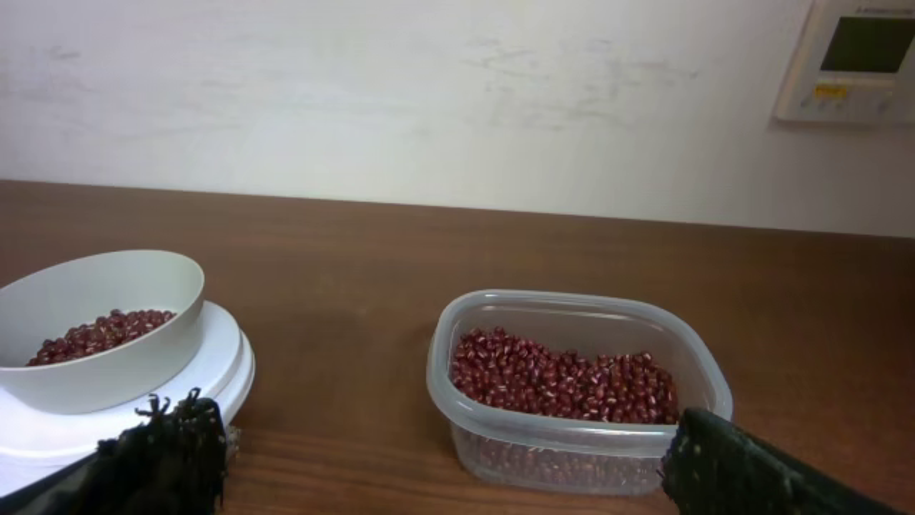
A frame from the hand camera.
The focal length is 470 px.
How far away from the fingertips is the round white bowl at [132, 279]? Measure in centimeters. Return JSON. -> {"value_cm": 32.2}
